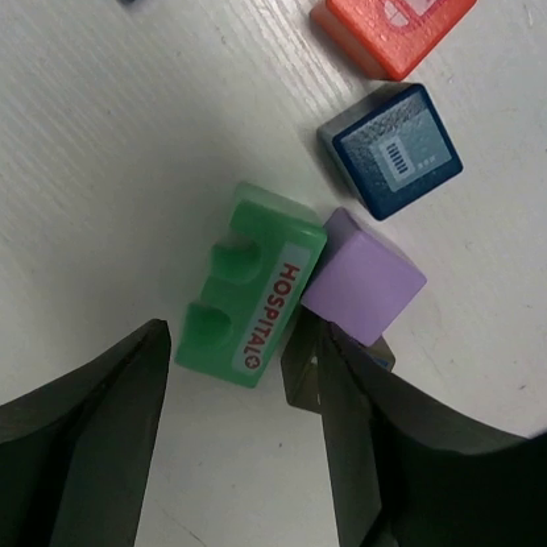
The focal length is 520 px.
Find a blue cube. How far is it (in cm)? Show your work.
Pixel: (393, 149)
Endpoints: (347, 176), (440, 118)
Apparent size = sqrt((440 - 347)**2 + (176 - 118)**2) = 110 px
Physical size ~ 3.0 cm
Depth = focal length * physical size / apparent size = 520 * 3.0 / 110 = 14.2 cm
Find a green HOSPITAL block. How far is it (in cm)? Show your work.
Pixel: (235, 323)
Endpoints: (210, 272), (294, 306)
Apparent size = sqrt((294 - 210)**2 + (306 - 272)**2) = 91 px
Physical size ~ 2.8 cm
Depth = focal length * physical size / apparent size = 520 * 2.8 / 91 = 16.0 cm
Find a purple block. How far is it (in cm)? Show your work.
Pixel: (364, 281)
Endpoints: (325, 318), (385, 241)
Apparent size = sqrt((385 - 325)**2 + (318 - 241)**2) = 98 px
Physical size ~ 3.1 cm
Depth = focal length * physical size / apparent size = 520 * 3.1 / 98 = 16.4 cm
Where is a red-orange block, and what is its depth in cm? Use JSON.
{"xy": [400, 0], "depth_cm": 13.3}
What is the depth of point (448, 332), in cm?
20.4
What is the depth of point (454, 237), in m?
0.189
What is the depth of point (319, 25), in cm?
16.1
